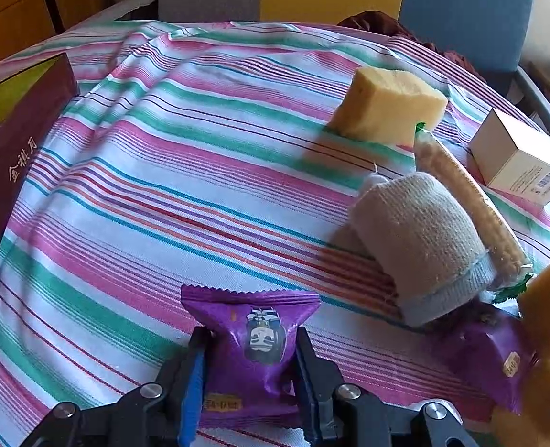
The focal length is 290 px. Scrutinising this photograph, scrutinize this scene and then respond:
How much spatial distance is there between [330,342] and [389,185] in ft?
0.257

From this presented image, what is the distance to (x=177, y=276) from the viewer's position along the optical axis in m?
0.136

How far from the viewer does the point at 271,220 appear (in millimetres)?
160

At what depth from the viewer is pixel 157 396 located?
6.5 cm

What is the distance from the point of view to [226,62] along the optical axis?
253mm

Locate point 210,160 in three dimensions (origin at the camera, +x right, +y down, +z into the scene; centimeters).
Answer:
(-4.0, -4.0, 18.1)

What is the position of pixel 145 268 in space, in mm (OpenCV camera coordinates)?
(-65, 22, 137)

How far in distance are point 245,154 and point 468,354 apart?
6.74 inches

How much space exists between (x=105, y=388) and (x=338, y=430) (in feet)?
0.336

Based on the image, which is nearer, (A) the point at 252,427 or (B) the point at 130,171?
(A) the point at 252,427

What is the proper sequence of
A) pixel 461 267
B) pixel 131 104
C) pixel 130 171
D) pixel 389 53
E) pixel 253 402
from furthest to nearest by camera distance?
pixel 389 53, pixel 131 104, pixel 130 171, pixel 461 267, pixel 253 402

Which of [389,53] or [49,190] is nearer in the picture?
[49,190]

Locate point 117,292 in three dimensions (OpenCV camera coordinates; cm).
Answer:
(-7.7, 3.3, 12.7)

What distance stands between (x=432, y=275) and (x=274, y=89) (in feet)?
0.636

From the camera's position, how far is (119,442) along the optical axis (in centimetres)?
4.5

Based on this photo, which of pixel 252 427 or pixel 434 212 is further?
pixel 434 212

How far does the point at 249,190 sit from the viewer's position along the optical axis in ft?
0.558

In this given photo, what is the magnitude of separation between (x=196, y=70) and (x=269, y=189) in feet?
0.531

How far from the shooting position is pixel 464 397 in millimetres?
109

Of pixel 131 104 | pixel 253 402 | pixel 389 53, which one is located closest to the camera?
pixel 253 402

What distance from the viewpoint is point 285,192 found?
172 millimetres

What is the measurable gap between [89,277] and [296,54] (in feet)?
0.872

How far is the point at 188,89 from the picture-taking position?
228 millimetres
